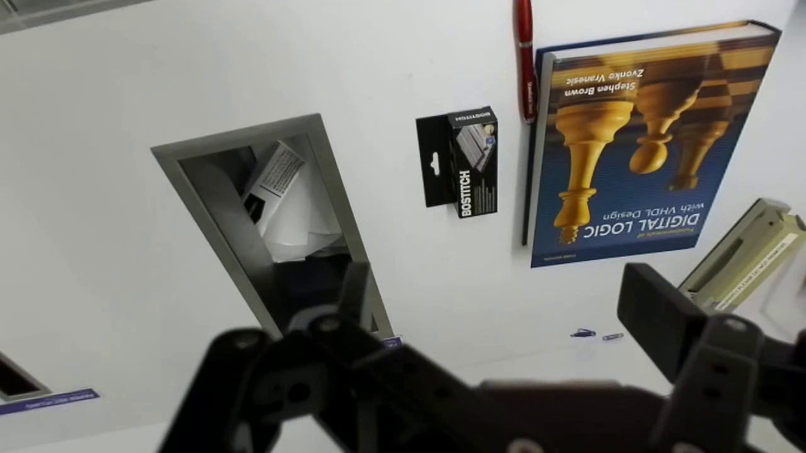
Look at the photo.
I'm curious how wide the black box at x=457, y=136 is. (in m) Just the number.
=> 0.077
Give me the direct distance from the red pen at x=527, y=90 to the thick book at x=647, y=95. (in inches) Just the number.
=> 4.0
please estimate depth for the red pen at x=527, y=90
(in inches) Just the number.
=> 16.9
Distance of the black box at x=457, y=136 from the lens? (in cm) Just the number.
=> 43.2
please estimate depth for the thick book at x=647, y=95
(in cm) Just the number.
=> 40.5
